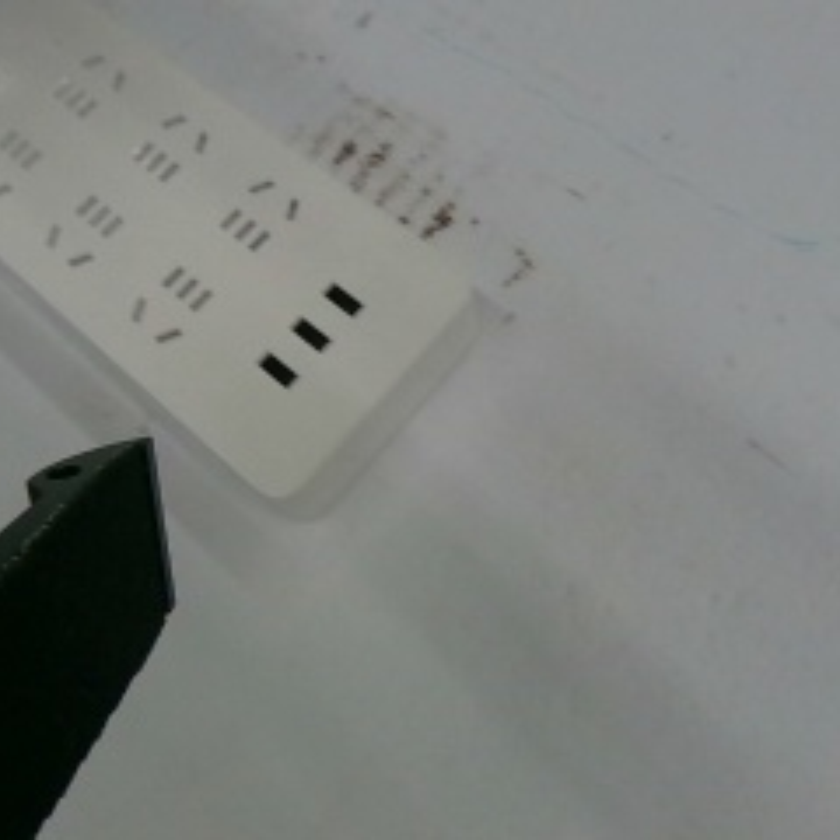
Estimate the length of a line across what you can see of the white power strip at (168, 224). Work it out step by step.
True span ≈ 8.6 cm
Endpoints: (74, 332), (255, 127)
Apparent span = √((255 - 74)² + (332 - 127)²) = 273 px
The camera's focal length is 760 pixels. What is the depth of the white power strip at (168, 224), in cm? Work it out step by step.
Distance from the camera = focal length · true span / apparent span = 760 · 8.6 / 273 = 23.9 cm
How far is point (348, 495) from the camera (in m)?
0.233
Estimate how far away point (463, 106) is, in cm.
27.5
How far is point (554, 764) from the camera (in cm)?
20.4
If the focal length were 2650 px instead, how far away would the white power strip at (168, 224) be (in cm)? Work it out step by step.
Distance from the camera = focal length · true span / apparent span = 2650 · 8.6 / 273 = 83.5 cm
